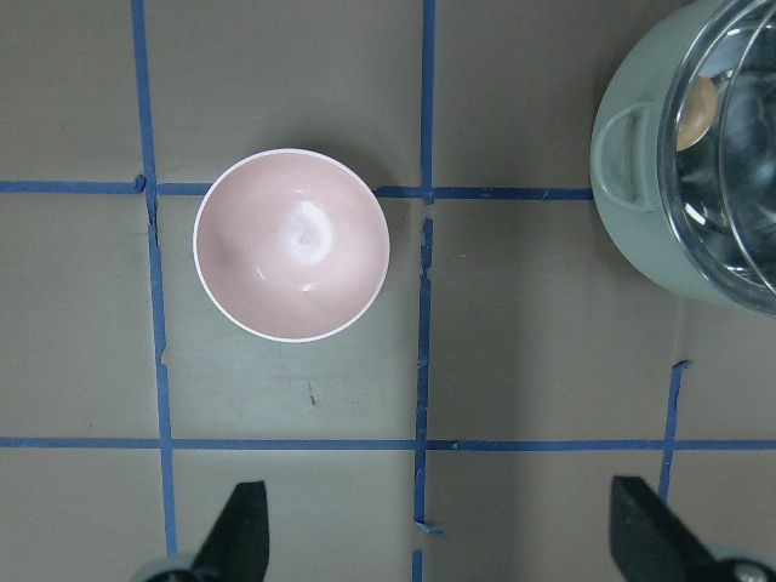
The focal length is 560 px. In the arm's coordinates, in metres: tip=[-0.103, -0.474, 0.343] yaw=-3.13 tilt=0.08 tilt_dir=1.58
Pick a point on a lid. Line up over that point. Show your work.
Lid: pixel (747, 114)
Spot straight below the gripper: (405, 284)
Gap right in the picture ≈ 0.262 m
Gap up in the picture ≈ 0.137 m
Picture right, in the arm's axes = (cos(yaw), sin(yaw)) = (cos(-3.13), sin(-3.13)) = (-1.000, -0.012)
Picture up, in the arm's axes = (-sin(yaw), cos(yaw)) = (0.012, -1.000)
Move = gap right × picture right + gap up × picture up = 0.262 × (-1.000, -0.012) + 0.137 × (0.012, -1.000) = (-0.260, -0.140) m
Goal = tip + move = (-0.103, -0.474) + (-0.260, -0.140) = (-0.363, -0.614) m
Length of the move = √((-0.260)² + (-0.140)²) = 0.295 m
Lined up before moving (within 0.02 m)? 0.295 ≥ 0.02, so no
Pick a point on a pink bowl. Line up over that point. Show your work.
Pink bowl: pixel (292, 247)
Spot straight below the gripper: (405, 284)
Gap right in the picture ≈ -0.097 m
Gap up in the picture ≈ 0.034 m
Picture right, in the arm's axes = (cos(yaw), sin(yaw)) = (cos(-3.13), sin(-3.13)) = (-1.000, -0.012)
Picture up, in the arm's axes = (-sin(yaw), cos(yaw)) = (0.012, -1.000)
Move = gap right × picture right + gap up × picture up = -0.097 × (-1.000, -0.012) + 0.034 × (0.012, -1.000) = (0.097, -0.033) m
Goal = tip + move = (-0.103, -0.474) + (0.097, -0.033) = (-0.006, -0.507) m
Length of the move = √(0.097² + (-0.033)²) = 0.102 m
Lined up before moving (within 0.02 m)? 0.102 ≥ 0.02, so no
